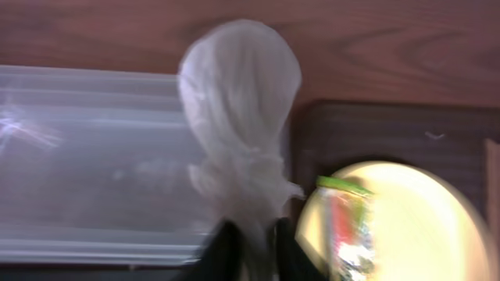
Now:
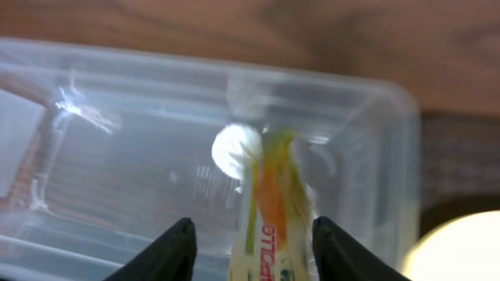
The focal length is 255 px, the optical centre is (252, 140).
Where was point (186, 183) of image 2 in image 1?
[130, 178]
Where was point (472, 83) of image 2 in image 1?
[348, 78]
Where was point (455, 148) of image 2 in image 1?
[340, 126]
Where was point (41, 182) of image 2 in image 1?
out of view
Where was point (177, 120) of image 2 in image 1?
[118, 126]
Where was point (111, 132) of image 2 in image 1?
[54, 143]
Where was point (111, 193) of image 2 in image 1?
[59, 197]
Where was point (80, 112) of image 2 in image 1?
[19, 128]
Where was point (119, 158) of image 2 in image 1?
[64, 165]
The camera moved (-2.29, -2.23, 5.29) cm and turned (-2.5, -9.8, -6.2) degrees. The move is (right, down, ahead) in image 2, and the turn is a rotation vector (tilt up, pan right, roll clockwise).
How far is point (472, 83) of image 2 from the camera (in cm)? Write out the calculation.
Match in image 1: (348, 78)
Lens distortion: small
With the camera's turn undone = (348, 78) rotated by (2.5, 9.8, 6.2) degrees = (411, 74)
Disparity in x = 411 − 472 = -61 px
Pixels from centre = 411 − 252 = 159 px
Depth = (focal length × move right − pixels from centre × move ahead) ÷ disparity = (255 × (-2.29) − 159 × 5.29) ÷ (-61) = (-583.95 − 841.11) ÷ (-61) = -1425.06 ÷ (-61) = 23.4 cm
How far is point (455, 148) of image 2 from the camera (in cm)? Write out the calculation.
Match in image 1: (340, 126)
Lens distortion: small
With the camera's turn undone = (340, 126) rotated by (2.5, 9.8, 6.2) degrees = (394, 126)
Disparity in x = 394 − 455 = -61 px
Pixels from centre = 394 − 252 = 142 px
Depth = (focal length × move right − pixels from centre × move ahead) ÷ disparity = (255 × (-2.29) − 142 × 5.29) ÷ (-61) = (-583.95 − 751.18) ÷ (-61) = -1335.13 ÷ (-61) = 21.9 cm
